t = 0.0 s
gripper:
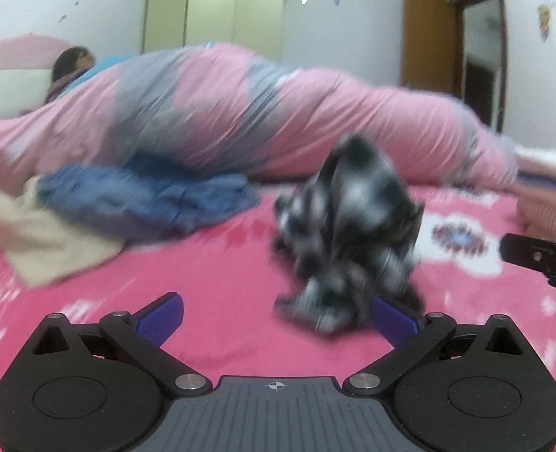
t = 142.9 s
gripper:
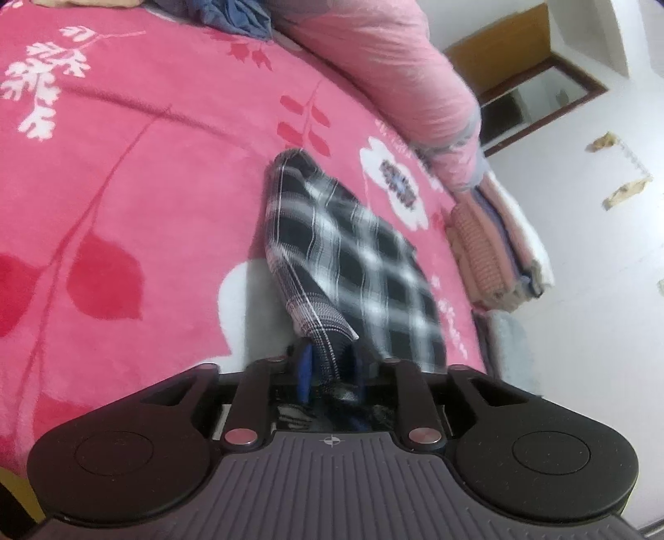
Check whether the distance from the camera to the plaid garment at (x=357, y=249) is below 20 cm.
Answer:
No
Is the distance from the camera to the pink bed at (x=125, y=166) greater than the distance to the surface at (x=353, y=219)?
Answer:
No
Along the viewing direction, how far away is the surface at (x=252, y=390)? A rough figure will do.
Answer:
8 cm
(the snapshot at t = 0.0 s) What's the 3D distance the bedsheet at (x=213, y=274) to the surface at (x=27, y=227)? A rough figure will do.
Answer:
29 cm
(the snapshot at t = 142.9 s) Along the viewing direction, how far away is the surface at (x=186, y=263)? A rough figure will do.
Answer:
17 cm
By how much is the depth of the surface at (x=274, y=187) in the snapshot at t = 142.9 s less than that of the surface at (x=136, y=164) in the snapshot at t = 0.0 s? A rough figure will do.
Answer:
29 cm
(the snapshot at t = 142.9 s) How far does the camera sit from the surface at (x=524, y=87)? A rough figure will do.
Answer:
231 cm
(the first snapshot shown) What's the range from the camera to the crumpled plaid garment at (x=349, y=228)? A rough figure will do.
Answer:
25 cm
